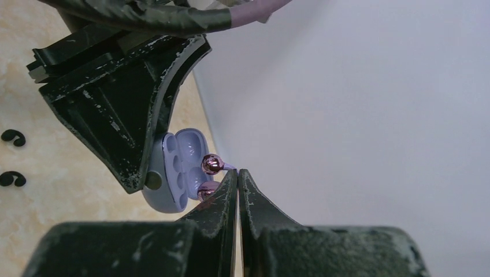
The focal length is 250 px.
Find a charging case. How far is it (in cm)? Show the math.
Pixel: (175, 175)
Endpoints: (169, 133), (181, 211)
Span in pixels = √((181 - 169)² + (211 - 133)²) = 79 px
Real span ≈ 6.0 cm
Depth = focal length × real span / span in pixels = 250 × 6.0 / 79 = 19.0 cm
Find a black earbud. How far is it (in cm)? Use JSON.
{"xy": [9, 135], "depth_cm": 34.1}
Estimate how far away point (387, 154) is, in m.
0.53
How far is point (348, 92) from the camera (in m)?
0.57
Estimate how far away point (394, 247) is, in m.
0.03
